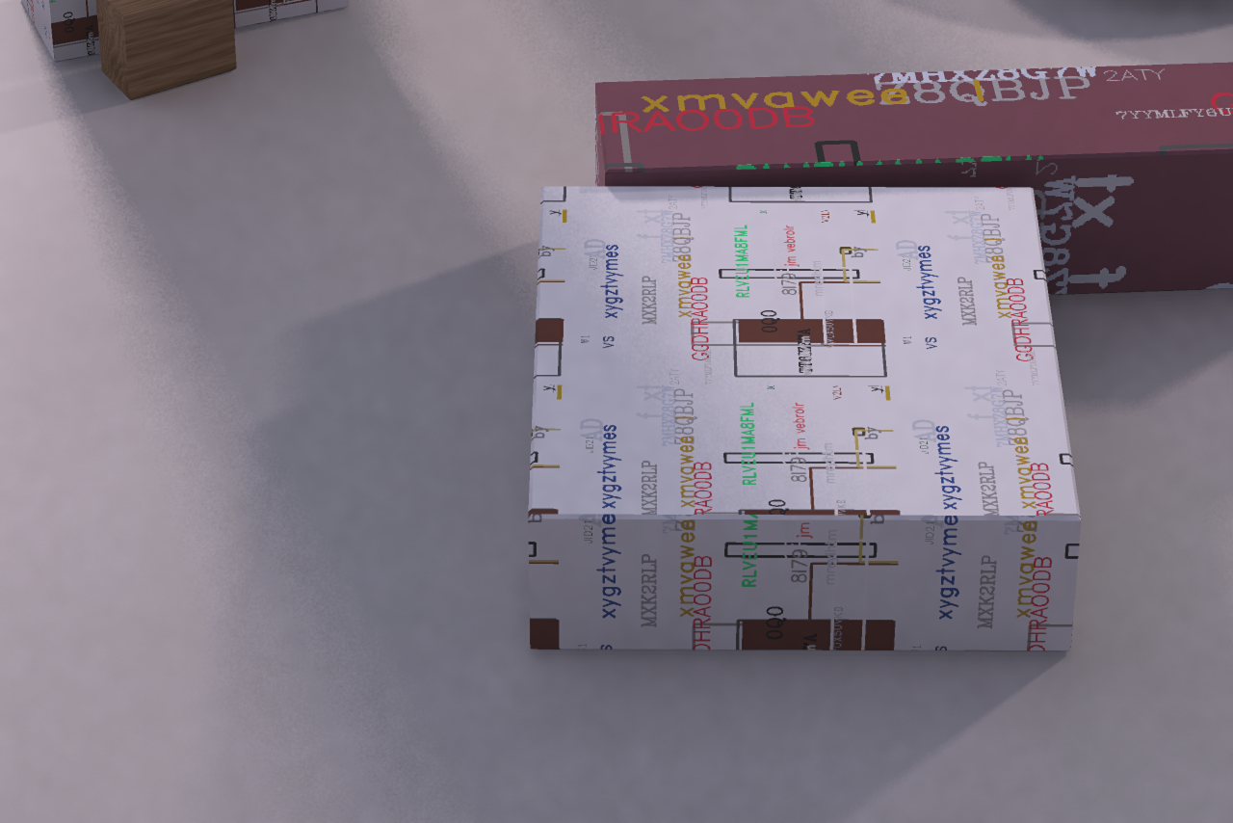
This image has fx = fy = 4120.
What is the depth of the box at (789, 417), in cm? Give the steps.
Actual size ≈ 12.6 cm
Opposite edges: (532, 417), (1066, 419)
Size in the image = sqrt((1066 - 532)^2 + (419 - 417)^2) = 534 px
Depth = focal length * actual size / size in the image = 4120 * 12.6 / 534 = 97.2 cm
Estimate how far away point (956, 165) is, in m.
1.06
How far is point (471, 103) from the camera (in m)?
1.17
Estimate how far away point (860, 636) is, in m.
0.96
